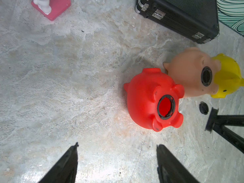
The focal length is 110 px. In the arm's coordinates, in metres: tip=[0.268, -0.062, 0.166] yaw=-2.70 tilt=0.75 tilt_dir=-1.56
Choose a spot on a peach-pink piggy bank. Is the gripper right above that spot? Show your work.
Peach-pink piggy bank: at (187, 73)
Spot straight below the gripper: (89, 124)
Error right in the picture ≈ 0.209 m
Error up in the picture ≈ 0.107 m
Picture right, in the arm's axes = (cos(yaw), sin(yaw)) = (cos(-2.70), sin(-2.70)) = (-0.904, -0.427)
Picture up, in the arm's axes = (-sin(yaw), cos(yaw)) = (0.427, -0.904)
Move = error right * picture right + error up * picture up = 0.209 * (-0.904, -0.427) + 0.107 * (0.427, -0.904) = (-0.143, -0.186) m
Goal = tip + move = (0.268, -0.062) + (-0.143, -0.186) = (0.125, -0.248) m
Length of the move = sqrt((-0.143)^2 + (-0.186)^2) = 0.235 m
Lined up (within 0.02 m)? 0.235 >= 0.02, so no
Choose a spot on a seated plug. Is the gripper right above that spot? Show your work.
Seated plug: at (206, 76)
Spot straight below the gripper: (89, 124)
Error right in the picture ≈ 0.253 m
Error up in the picture ≈ 0.103 m
Picture right, in the arm's axes = (cos(yaw), sin(yaw)) = (cos(-2.70), sin(-2.70)) = (-0.904, -0.427)
Picture up, in the arm's axes = (-sin(yaw), cos(yaw)) = (0.427, -0.904)
Move = error right * picture right + error up * picture up = 0.253 * (-0.904, -0.427) + 0.103 * (0.427, -0.904) = (-0.185, -0.201) m
Goal = tip + move = (0.268, -0.062) + (-0.185, -0.201) = (0.083, -0.263) m
Length of the move = sqrt((-0.185)^2 + (-0.201)^2) = 0.273 m
Lined up (within 0.02 m)? 0.273 >= 0.02, so no
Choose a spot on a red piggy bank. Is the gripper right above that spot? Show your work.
Red piggy bank: at (147, 94)
Spot straight below the gripper: (89, 124)
Error right in the picture ≈ 0.087 m
Error up in the picture ≈ 0.055 m
Picture right, in the arm's axes = (cos(yaw), sin(yaw)) = (cos(-2.70), sin(-2.70)) = (-0.904, -0.427)
Picture up, in the arm's axes = (-sin(yaw), cos(yaw)) = (0.427, -0.904)
Move = error right * picture right + error up * picture up = 0.087 * (-0.904, -0.427) + 0.055 * (0.427, -0.904) = (-0.055, -0.087) m
Goal = tip + move = (0.268, -0.062) + (-0.055, -0.087) = (0.213, -0.149) m
Length of the move = sqrt((-0.055)^2 + (-0.087)^2) = 0.103 m
Lined up (within 0.02 m)? 0.103 >= 0.02, so no
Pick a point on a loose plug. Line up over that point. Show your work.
Loose plug: at (203, 108)
Spot straight below the gripper: (89, 124)
Error right in the picture ≈ 0.379 m
Error up in the picture ≈ 0.033 m
Picture right, in the arm's axes = (cos(yaw), sin(yaw)) = (cos(-2.70), sin(-2.70)) = (-0.904, -0.427)
Picture up, in the arm's axes = (-sin(yaw), cos(yaw)) = (0.427, -0.904)
Move = error right * picture right + error up * picture up = 0.379 * (-0.904, -0.427) + 0.033 * (0.427, -0.904) = (-0.329, -0.192) m
Goal = tip + move = (0.268, -0.062) + (-0.329, -0.192) = (-0.061, -0.254) m
Length of the move = sqrt((-0.329)^2 + (-0.192)^2) = 0.381 m
Lined up already (within 0.02 m)? 0.381 >= 0.02, so no
